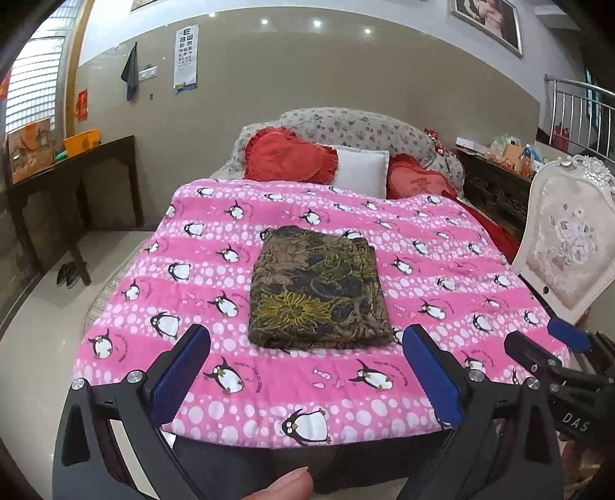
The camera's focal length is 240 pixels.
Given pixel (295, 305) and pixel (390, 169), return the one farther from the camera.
pixel (390, 169)
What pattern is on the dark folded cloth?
Yellowish floral pattern
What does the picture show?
A bedroom with a bed covered in a pink penguin-print blanket, a dark folded cloth on top, and black gripper arms in the foreground.
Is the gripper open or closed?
Open
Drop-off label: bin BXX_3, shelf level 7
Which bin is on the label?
The label gives bin BXX_3.
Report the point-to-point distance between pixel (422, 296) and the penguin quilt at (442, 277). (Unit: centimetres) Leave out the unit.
10.4
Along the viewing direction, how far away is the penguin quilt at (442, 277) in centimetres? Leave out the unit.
48.6
